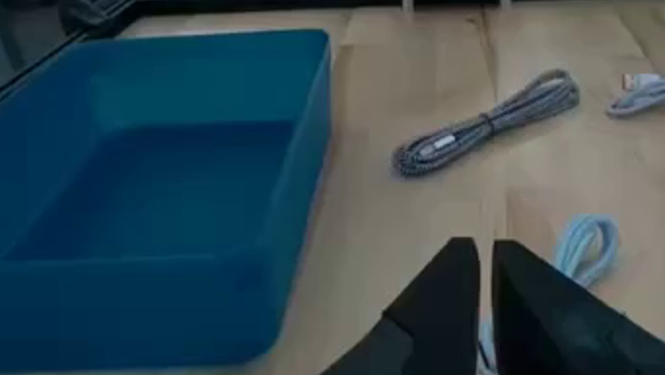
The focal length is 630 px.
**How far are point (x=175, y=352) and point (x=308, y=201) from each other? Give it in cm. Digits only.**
11.3

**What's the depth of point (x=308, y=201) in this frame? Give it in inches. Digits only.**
14.6

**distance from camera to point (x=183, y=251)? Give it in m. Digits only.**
0.377

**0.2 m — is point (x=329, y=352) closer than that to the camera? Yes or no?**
No

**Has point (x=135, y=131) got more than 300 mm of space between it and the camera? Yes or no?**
Yes

